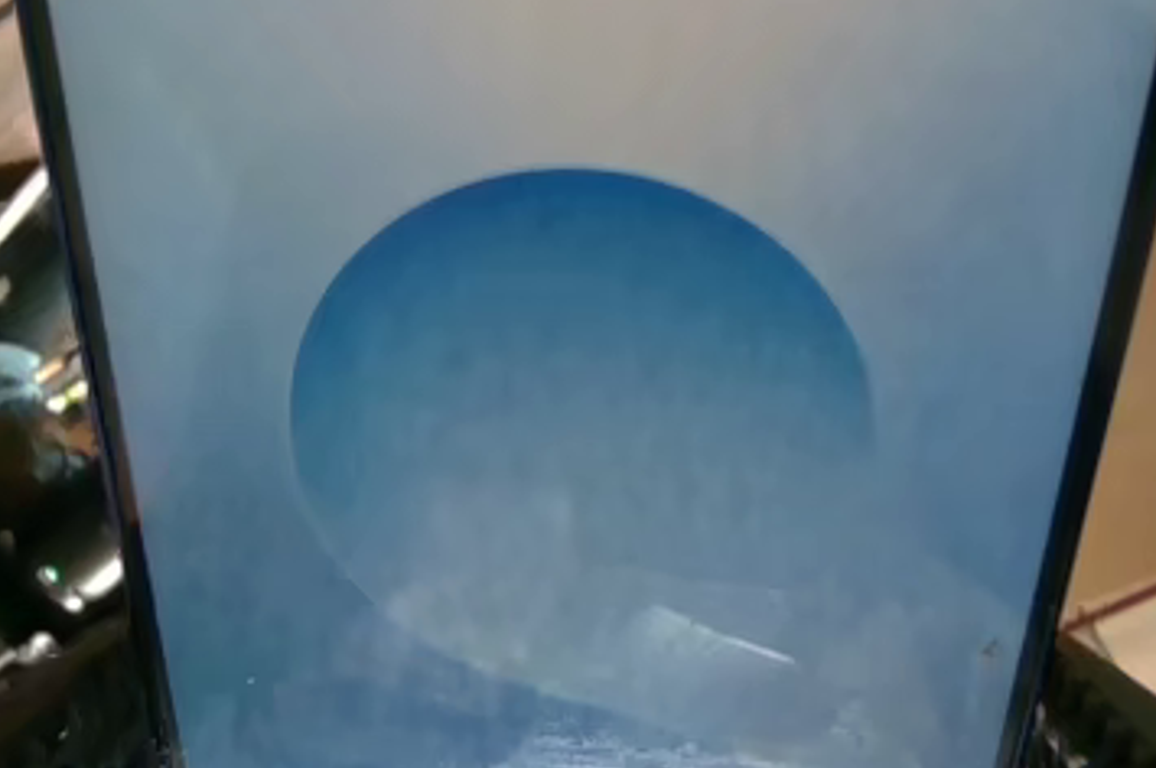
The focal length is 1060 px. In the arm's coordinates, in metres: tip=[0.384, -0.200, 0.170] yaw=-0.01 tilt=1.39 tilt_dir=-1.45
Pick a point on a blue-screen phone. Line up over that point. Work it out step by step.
Blue-screen phone: at (587, 372)
Spot straight below the gripper: (583, 680)
Gap right in the image ≈ 0.019 m
Gap up in the image ≈ 0.012 m
Image right, in the arm's axes = (cos(yaw), sin(yaw)) = (cos(-0.01), sin(-0.01)) = (1.000, -0.010)
Image up, in the arm's axes = (-sin(yaw), cos(yaw)) = (0.010, 1.000)
Move = gap right × image right + gap up × image up = 0.019 × (1.000, -0.010) + 0.012 × (0.010, 1.000) = (0.019, 0.012) m
New position = tip + move = (0.384, -0.200) + (0.019, 0.012) = (0.403, -0.188) m
Length of the move = √(0.019² + 0.012²) = 0.022 m
Lined up before moving (within 0.02 m)? 0.022 ≥ 0.02, so no
